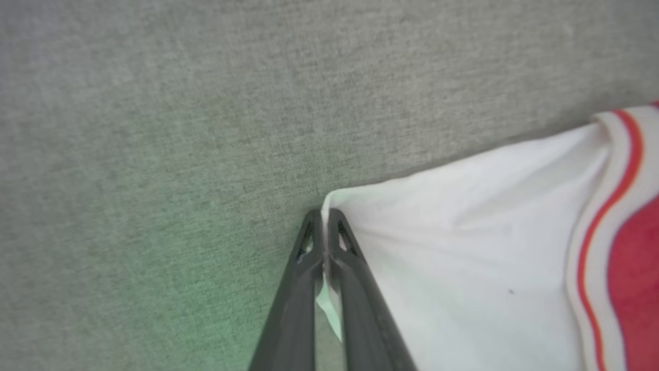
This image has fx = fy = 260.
the point at [360, 226] distance from lens: 4.0 inches
the point at [385, 208] camera distance: 4.0 inches
lens-to-point at [191, 237] distance: 3.7 inches
range the point at [466, 201] to the point at [53, 29]: 6.2 inches
distance from camera to the point at [466, 201]: 4.0 inches
